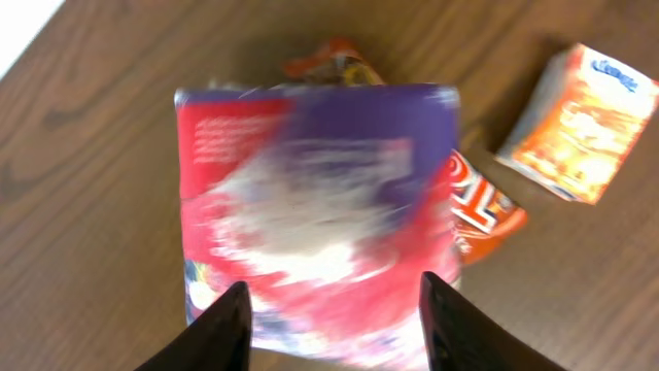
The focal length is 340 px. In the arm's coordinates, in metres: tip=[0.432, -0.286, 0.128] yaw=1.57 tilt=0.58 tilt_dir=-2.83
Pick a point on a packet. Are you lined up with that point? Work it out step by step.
Packet: at (580, 127)
Where the gripper would land: (365, 260)
Error right in the image ~ 0.120 m
Error up in the image ~ 0.076 m
Image right, in the arm's axes = (cos(yaw), sin(yaw)) = (cos(1.57), sin(1.57)) = (0.001, 1.000)
Image up, in the arm's axes = (-sin(yaw), cos(yaw)) = (-1.000, 0.001)
Move = error right * image right + error up * image up = 0.120 * (0.001, 1.000) + 0.076 * (-1.000, 0.001) = (-0.076, 0.120) m
New position = tip + move = (0.432, -0.286) + (-0.076, 0.120) = (0.356, -0.166) m
Distance to move = sqrt((-0.076)**2 + 0.120**2) = 0.142 m
Lined up (within 0.02 m)? 0.142 >= 0.02, so no
